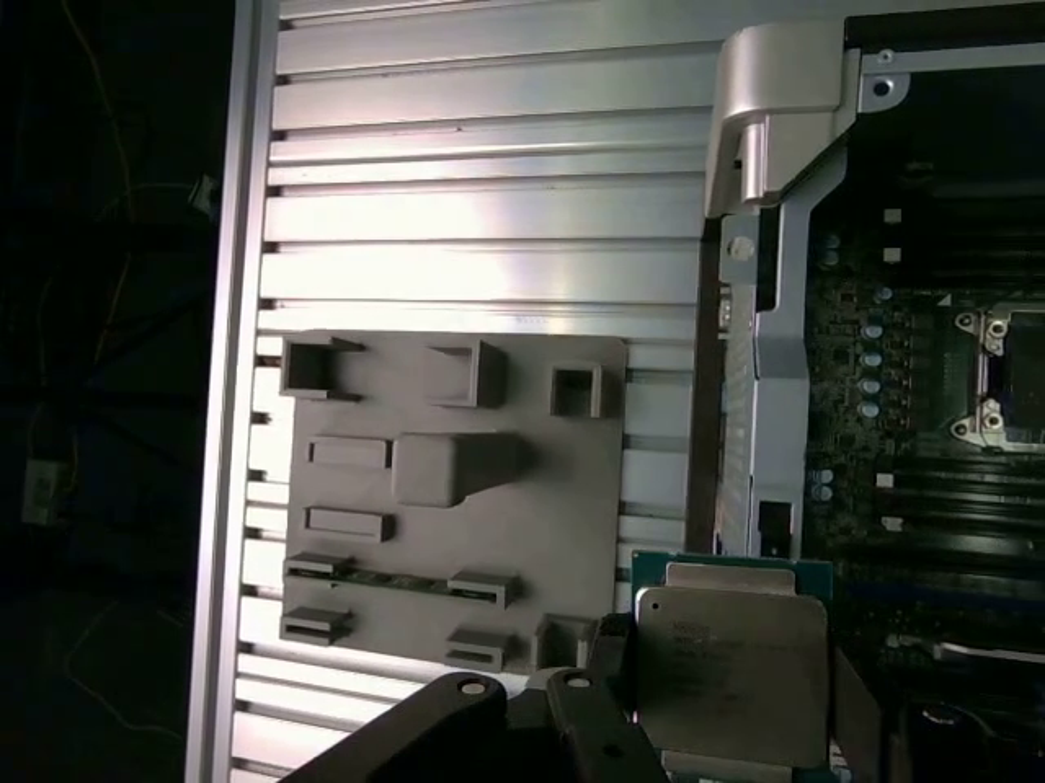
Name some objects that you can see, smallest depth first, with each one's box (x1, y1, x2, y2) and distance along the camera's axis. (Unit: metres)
1. open computer server chassis: [707, 5, 1045, 780]; 0.321 m
2. dark computer motherboard: [803, 215, 1045, 724]; 0.326 m

